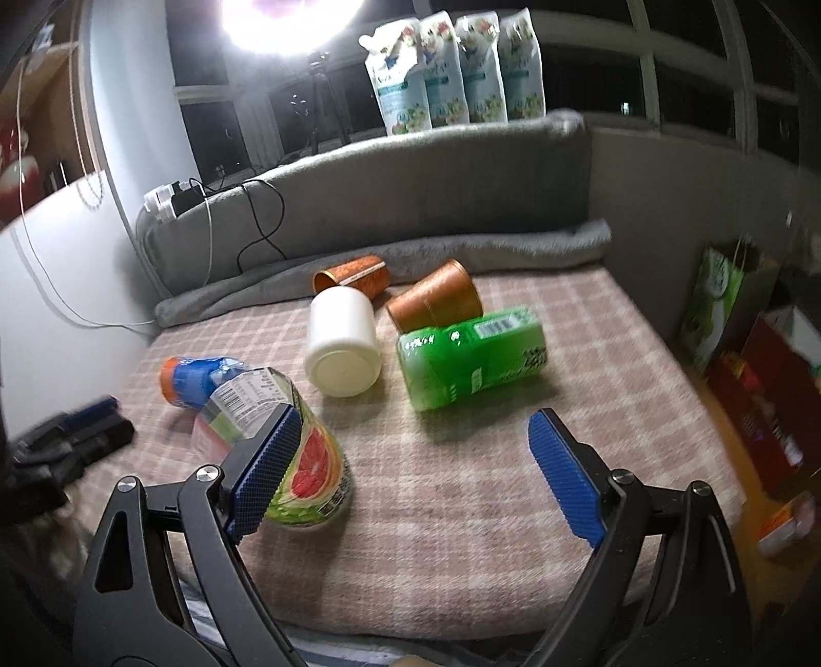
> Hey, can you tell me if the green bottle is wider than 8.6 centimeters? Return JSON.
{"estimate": false}
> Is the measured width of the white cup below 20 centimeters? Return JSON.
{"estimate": true}
